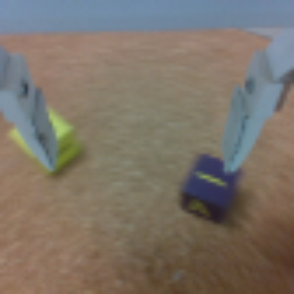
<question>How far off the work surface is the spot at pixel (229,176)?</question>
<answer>36 mm.</answer>
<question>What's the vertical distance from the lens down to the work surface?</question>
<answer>277 mm.</answer>
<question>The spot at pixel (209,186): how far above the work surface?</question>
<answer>36 mm.</answer>
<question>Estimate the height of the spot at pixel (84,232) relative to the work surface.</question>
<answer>0 mm.</answer>
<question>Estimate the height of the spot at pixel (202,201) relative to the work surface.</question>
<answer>32 mm.</answer>
